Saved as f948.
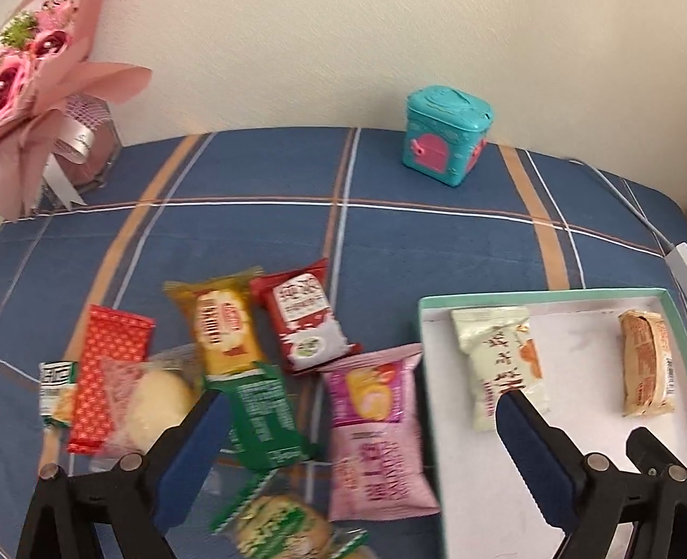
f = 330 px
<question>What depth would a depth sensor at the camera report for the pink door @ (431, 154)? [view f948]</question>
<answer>321 millimetres</answer>
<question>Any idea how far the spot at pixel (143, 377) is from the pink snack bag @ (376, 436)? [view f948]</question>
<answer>150 millimetres</answer>
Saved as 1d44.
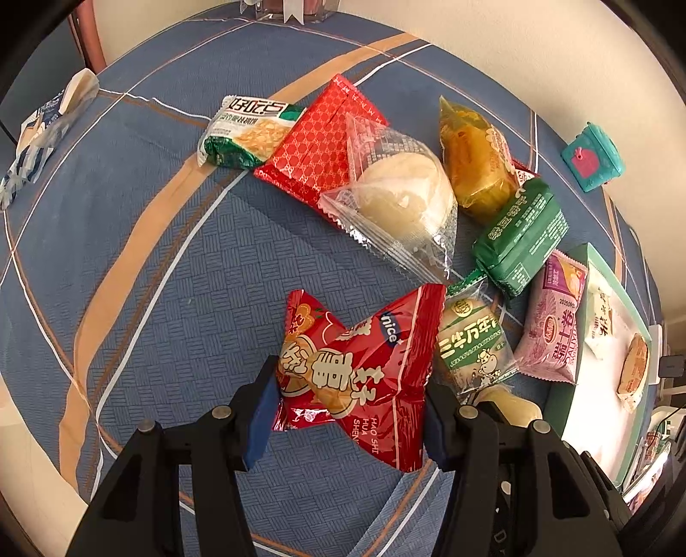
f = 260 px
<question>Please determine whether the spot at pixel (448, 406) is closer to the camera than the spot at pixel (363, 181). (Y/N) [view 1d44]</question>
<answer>Y</answer>
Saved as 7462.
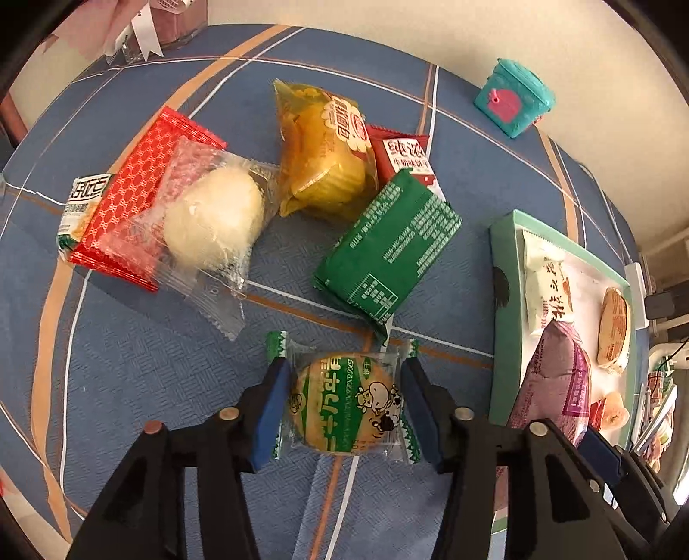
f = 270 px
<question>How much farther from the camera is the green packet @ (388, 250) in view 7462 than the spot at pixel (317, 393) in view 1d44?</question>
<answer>36 millimetres</answer>
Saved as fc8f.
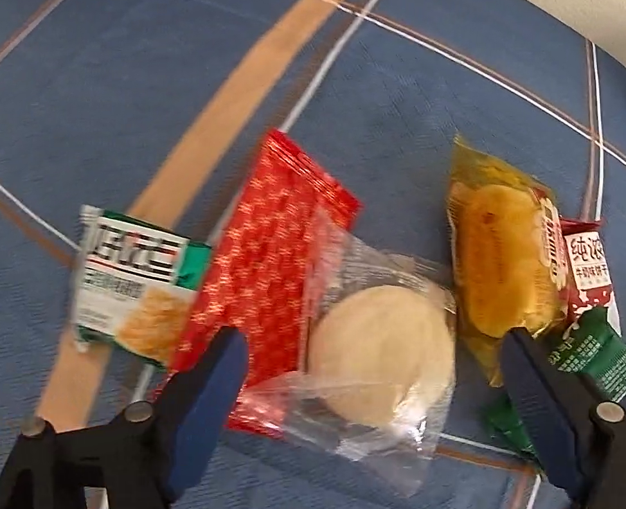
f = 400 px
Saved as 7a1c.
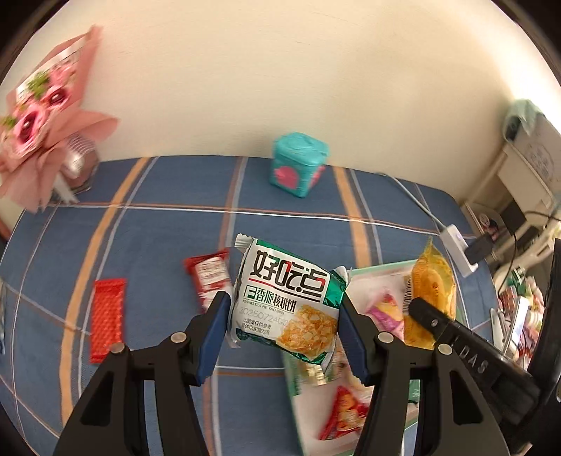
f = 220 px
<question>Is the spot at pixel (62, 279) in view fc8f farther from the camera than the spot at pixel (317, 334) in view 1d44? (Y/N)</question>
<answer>Y</answer>
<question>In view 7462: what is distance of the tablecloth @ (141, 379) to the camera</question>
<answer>114 millimetres</answer>
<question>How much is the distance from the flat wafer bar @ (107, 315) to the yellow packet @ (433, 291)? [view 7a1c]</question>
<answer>365 millimetres</answer>
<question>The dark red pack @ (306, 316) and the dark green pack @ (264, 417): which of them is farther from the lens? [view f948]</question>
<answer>the dark red pack</answer>
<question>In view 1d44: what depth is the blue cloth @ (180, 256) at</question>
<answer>134 millimetres</answer>
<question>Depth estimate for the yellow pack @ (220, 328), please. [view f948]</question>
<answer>191 millimetres</answer>
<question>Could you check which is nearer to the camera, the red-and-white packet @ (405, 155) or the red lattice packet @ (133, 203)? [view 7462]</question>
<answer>the red lattice packet</answer>
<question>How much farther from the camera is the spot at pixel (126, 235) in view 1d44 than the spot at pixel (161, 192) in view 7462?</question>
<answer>23 millimetres</answer>
